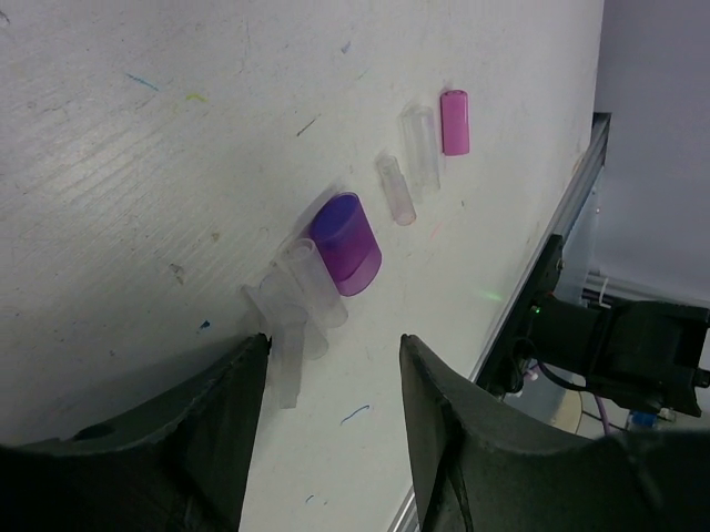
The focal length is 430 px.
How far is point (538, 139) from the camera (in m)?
0.351
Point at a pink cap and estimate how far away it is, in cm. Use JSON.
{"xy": [455, 100], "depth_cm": 20.8}
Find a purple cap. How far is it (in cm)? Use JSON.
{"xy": [341, 233], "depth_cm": 15.2}
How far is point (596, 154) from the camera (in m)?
0.537
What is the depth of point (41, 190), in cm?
8.9
